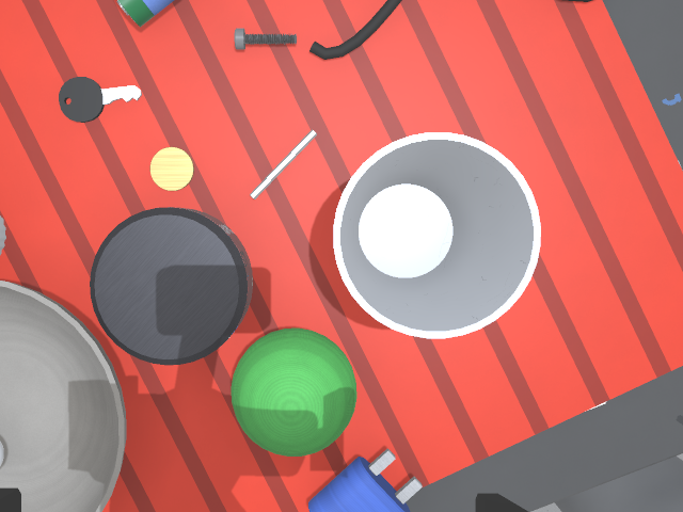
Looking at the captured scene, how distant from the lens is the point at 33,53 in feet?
1.196

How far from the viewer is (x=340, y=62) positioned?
36.9 centimetres

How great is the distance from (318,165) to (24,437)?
23.5 centimetres

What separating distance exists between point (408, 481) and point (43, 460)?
0.700 ft

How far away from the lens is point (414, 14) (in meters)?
0.369

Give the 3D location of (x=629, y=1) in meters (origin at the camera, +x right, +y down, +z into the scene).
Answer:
(0.160, -0.142, 0.373)

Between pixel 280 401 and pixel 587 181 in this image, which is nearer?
pixel 280 401

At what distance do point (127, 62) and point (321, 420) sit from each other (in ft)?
0.745

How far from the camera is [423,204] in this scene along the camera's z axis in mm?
371

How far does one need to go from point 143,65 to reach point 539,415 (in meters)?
0.304

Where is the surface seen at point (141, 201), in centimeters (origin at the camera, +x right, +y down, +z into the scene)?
(-11.6, -3.2, 37.1)

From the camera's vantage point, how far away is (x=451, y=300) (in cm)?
31.2

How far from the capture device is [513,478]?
0.387m

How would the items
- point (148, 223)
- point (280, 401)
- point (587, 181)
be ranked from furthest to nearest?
point (587, 181) > point (148, 223) > point (280, 401)

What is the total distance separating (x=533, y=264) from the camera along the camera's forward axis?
0.891 feet

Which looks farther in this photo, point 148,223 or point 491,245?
point 148,223

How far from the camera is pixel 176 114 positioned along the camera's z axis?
36.9cm
